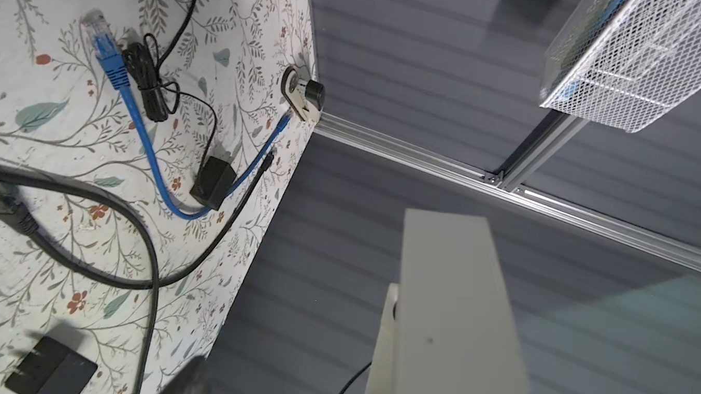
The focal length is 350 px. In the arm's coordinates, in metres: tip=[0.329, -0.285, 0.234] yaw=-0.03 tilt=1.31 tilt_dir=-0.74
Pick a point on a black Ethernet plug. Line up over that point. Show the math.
Black Ethernet plug: at (4, 199)
Where the gripper would land: left of the image
Gap right in the image ≈ 0.012 m
Gap up in the image ≈ -0.079 m
Image right, in the arm's axes = (cos(yaw), sin(yaw)) = (cos(-0.03), sin(-0.03)) = (1.000, -0.030)
Image up, in the arm's axes = (-sin(yaw), cos(yaw)) = (0.030, 1.000)
Move = gap right × image right + gap up × image up = 0.012 × (1.000, -0.030) + (-0.079) × (0.030, 1.000) = (0.010, -0.079) m
New position = tip + move = (0.329, -0.285) + (0.010, -0.079) = (0.339, -0.364) m
Length of the move = √(0.010² + (-0.079)²) = 0.080 m
Lined up already (within 0.02 m)? 0.080 ≥ 0.02, so no
